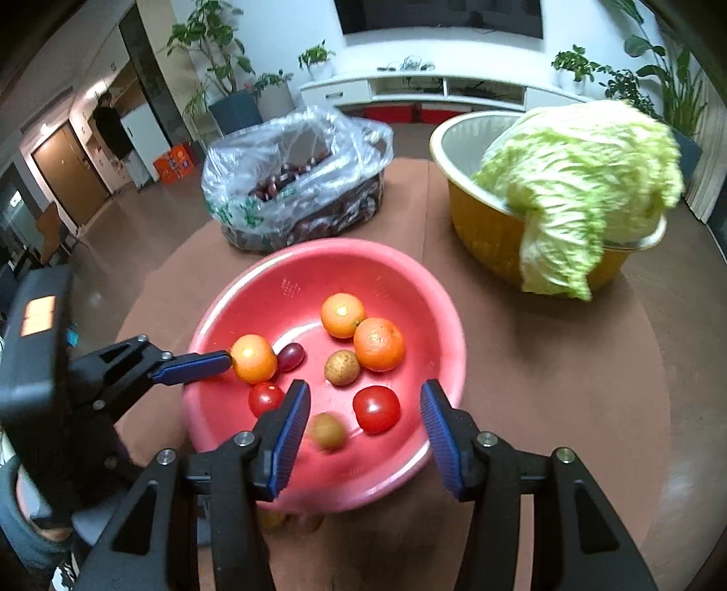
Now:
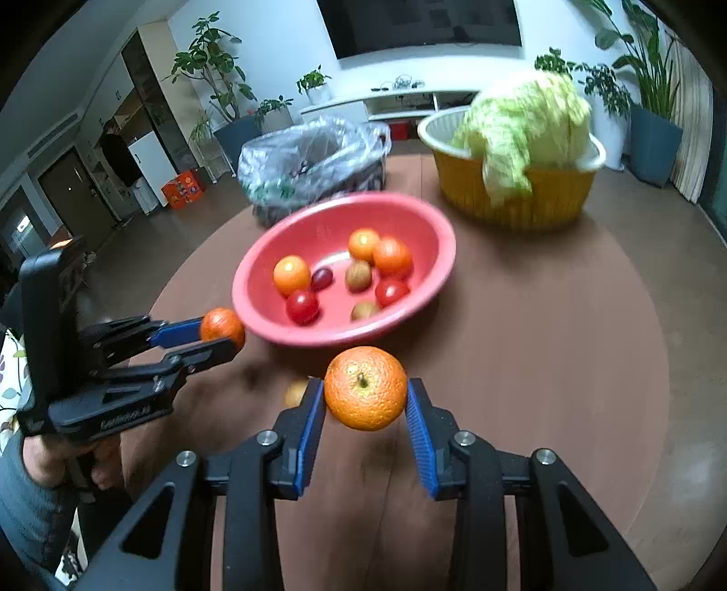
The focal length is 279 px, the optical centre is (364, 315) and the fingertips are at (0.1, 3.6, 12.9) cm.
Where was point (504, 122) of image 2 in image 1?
[574, 187]
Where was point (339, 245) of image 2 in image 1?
[314, 309]
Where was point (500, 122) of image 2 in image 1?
[569, 187]
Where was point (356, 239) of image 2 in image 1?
[334, 310]
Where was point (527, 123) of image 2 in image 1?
[607, 191]
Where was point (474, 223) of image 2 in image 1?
[489, 279]
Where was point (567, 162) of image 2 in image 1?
[634, 240]
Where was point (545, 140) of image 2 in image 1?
[619, 212]
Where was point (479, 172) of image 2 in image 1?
[515, 237]
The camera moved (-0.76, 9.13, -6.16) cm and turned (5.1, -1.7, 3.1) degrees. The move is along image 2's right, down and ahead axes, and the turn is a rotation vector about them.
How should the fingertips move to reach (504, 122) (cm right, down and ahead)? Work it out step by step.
In image 1: (574, 187)
Lens distortion: too large to triangulate
Depth by eye ≈ 15.9 cm
Right of the camera ≈ 10.9 cm
Down from the camera ≈ -15.0 cm
From the fingertips = (right, down, depth) - fingertips = (10.9, -15.0, 15.9) - (0.1, 3.6, 12.9) = (10.8, -18.6, 3.0) cm
Between the fingers? no
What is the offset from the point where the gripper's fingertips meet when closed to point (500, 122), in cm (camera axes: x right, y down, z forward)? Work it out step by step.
In image 1: (569, 187)
Lens distortion: too large to triangulate
Depth by eye ≈ 16.1 cm
Right of the camera ≈ 10.7 cm
Down from the camera ≈ -15.2 cm
From the fingertips = (right, down, depth) - fingertips = (10.7, -15.2, 16.1) - (0.1, 3.6, 12.9) = (10.6, -18.8, 3.2) cm
Between the fingers? no
